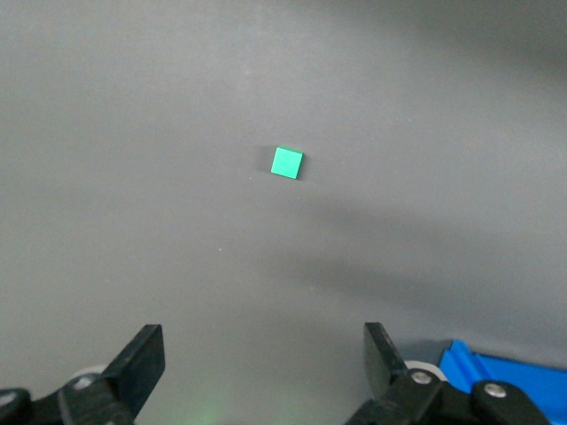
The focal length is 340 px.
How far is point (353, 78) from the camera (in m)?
0.463
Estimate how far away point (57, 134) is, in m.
0.510
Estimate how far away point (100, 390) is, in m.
0.101
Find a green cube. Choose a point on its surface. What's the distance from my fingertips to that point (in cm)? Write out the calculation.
Where the fingertips would meet: pixel (264, 346), depth ≈ 16.4 cm
Green cube: pixel (288, 163), depth ≈ 48.9 cm
Ahead = object depth − fingertip depth = 48.9 − 16.4 = 32.5 cm
Right of the fingertips ≈ 1.3 cm
Down from the fingertips ≈ -13.8 cm
Distance = √(ahead² + right² + down²) = √(32.5² + 1.3² + (-13.8)²) = 35.3 cm
